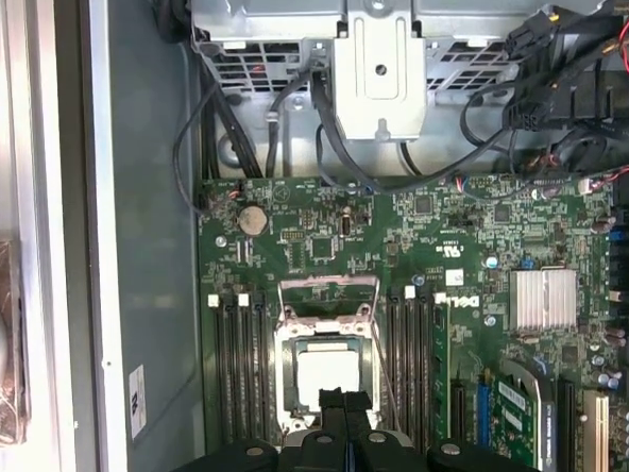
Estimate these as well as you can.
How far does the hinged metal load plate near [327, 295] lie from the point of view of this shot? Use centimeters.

30.7 cm

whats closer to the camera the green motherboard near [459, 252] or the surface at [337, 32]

the surface at [337, 32]

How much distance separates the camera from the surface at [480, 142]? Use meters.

0.293 m

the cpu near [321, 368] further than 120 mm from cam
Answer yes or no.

yes

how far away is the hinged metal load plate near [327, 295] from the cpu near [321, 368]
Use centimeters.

5.3 cm

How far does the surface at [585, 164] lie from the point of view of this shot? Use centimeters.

30.6 cm

